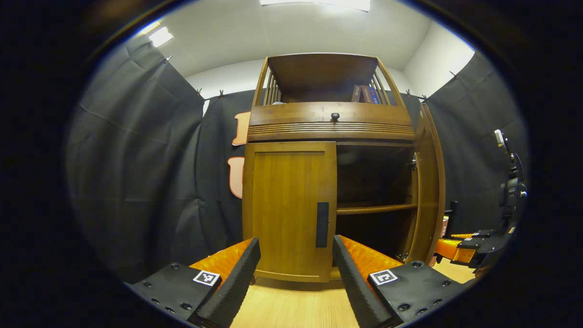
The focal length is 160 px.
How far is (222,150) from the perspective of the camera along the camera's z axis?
109.3cm

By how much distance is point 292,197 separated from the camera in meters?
0.437

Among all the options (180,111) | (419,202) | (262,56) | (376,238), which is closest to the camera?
(419,202)

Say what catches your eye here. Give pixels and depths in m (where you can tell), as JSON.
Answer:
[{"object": "small dark knob", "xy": [335, 116], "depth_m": 0.444}, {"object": "light wooden tabletop", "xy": [302, 311]}]

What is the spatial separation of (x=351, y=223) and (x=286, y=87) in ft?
3.237

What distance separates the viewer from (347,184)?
754mm

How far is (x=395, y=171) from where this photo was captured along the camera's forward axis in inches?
21.55

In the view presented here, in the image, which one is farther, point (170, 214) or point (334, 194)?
point (170, 214)

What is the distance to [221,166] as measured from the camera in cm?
107.6

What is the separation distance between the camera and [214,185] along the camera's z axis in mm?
1042

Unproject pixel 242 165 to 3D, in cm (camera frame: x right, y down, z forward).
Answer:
(-33.5, 1.1, 101.5)

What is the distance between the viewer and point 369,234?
0.677 meters

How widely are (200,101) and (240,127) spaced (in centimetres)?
52.4

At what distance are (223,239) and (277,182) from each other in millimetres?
915

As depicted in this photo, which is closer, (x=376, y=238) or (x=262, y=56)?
(x=376, y=238)

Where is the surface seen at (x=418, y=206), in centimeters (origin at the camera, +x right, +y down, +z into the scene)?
(38.8, 14.2, 33.8)

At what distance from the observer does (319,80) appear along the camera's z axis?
79.2cm

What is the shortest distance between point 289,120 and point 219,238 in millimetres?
1059
